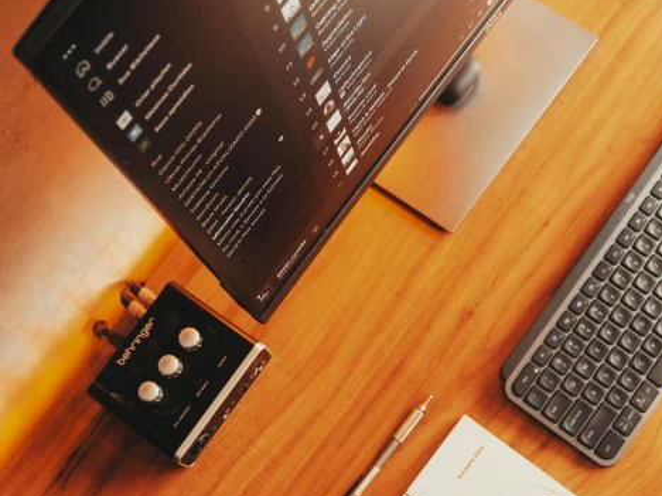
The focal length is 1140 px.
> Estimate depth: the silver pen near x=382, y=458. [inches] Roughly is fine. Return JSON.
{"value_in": 39}
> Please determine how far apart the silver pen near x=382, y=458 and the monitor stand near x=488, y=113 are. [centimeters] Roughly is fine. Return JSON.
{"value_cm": 34}
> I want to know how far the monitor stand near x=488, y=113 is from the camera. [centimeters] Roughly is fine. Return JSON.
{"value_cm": 106}
